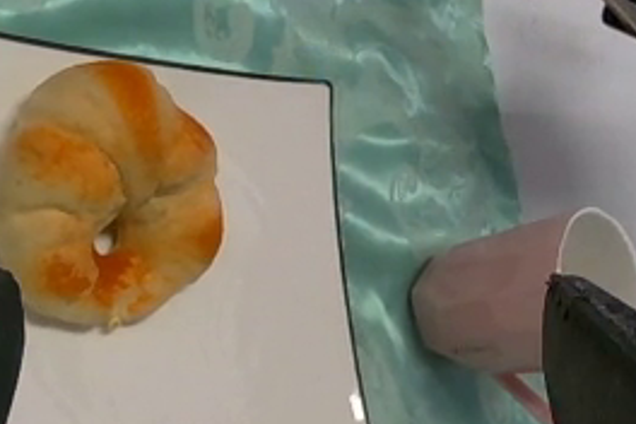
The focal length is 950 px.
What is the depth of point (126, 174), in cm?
38.3
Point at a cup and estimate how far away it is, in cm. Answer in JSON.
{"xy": [478, 299], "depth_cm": 50.8}
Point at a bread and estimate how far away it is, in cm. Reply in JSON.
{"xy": [102, 155], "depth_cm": 37.5}
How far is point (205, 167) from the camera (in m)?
0.416
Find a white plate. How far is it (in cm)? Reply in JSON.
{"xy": [215, 410], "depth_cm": 43.2}
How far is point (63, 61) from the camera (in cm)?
41.4
